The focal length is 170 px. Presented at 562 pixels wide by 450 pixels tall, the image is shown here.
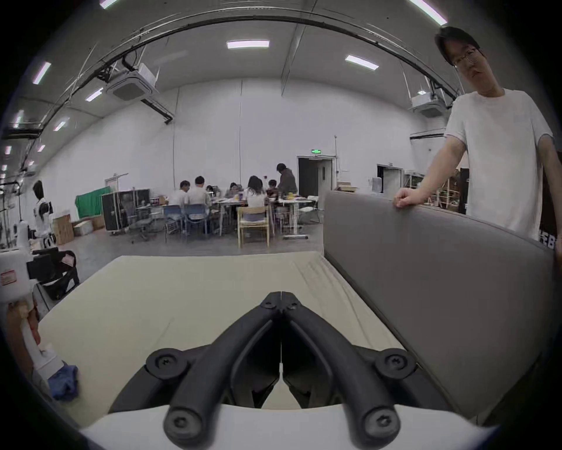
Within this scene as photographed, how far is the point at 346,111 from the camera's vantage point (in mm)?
5549

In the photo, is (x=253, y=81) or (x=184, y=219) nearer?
(x=184, y=219)

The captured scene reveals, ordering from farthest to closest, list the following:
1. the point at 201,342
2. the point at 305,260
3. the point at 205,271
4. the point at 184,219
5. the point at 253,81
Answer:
the point at 253,81
the point at 184,219
the point at 305,260
the point at 205,271
the point at 201,342

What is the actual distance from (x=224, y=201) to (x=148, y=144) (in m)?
5.014

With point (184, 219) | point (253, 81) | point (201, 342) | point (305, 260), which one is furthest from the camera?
point (253, 81)

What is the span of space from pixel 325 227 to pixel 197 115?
6.472 meters

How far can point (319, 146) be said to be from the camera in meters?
5.800

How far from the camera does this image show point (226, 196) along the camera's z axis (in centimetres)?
442.5

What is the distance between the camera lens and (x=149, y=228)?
4.040 metres

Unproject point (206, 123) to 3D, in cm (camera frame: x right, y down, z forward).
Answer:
(-273.3, -376.4, 501.0)

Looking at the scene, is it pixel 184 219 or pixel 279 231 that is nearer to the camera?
pixel 184 219

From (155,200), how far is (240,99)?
15.227 ft

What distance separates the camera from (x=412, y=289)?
0.430 metres

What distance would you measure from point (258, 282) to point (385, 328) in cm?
71.9

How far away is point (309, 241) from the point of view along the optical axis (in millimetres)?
3216

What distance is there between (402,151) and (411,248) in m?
8.994

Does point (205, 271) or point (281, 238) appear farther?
point (281, 238)

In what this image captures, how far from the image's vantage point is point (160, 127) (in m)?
4.701

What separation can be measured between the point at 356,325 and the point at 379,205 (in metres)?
0.518

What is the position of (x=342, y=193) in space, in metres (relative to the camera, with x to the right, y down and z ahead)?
(0.377, -0.197, 0.972)

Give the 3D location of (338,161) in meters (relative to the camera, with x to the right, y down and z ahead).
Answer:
(2.294, -2.512, 6.041)

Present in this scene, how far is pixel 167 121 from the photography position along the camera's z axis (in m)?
4.617

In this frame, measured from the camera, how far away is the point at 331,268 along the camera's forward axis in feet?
3.602
